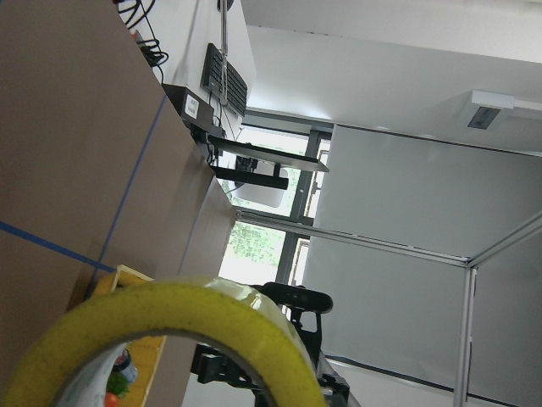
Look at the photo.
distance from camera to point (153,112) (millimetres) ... 854
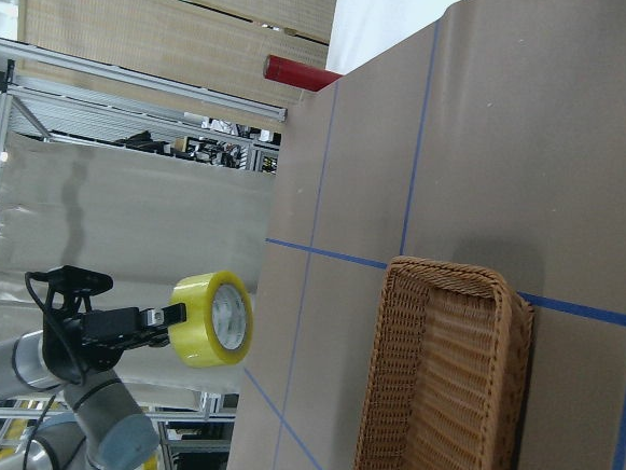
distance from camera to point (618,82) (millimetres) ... 464
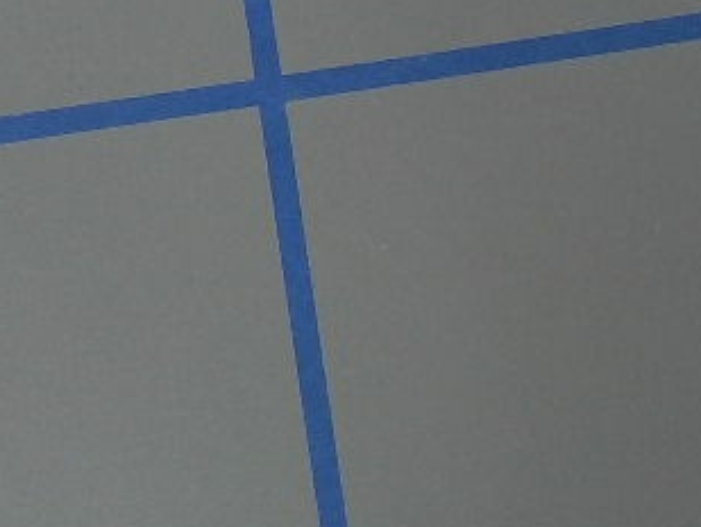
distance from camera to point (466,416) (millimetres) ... 399
